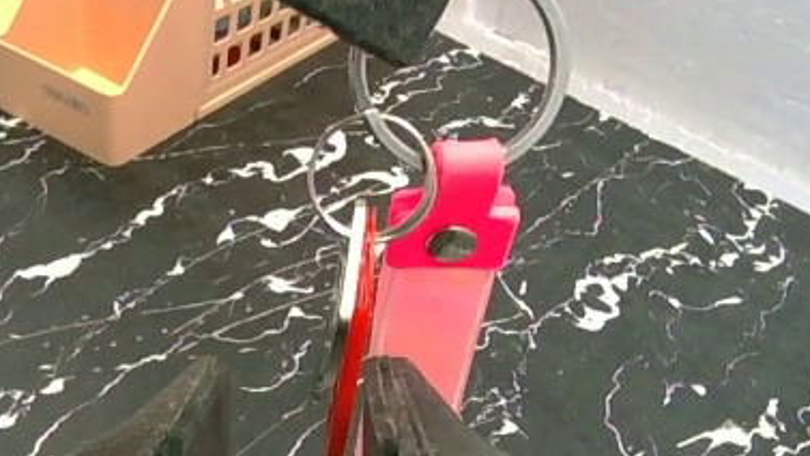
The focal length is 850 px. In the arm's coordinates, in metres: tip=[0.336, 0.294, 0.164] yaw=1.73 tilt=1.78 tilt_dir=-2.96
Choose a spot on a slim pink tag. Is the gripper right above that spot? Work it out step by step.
Slim pink tag: at (437, 289)
Where the gripper would land: (295, 370)
Offset right in the image: about 0.020 m
Offset up in the image: about -0.004 m
Image right, in the arm's axes = (cos(yaw), sin(yaw)) = (cos(1.73), sin(1.73)) = (-0.159, 0.987)
Image up, in the arm's axes = (-sin(yaw), cos(yaw)) = (-0.987, -0.159)
Move = offset right * image right + offset up * image up = 0.020 * (-0.159, 0.987) + (-0.004) * (-0.987, -0.159) = (0.001, 0.020) m
New position = tip + move = (0.336, 0.294) + (0.001, 0.020) = (0.337, 0.314) m
Length of the move = sqrt(0.001^2 + 0.020^2) = 0.02002 m
Lined up (within 0.02 m)? 0.02002 >= 0.02, so no
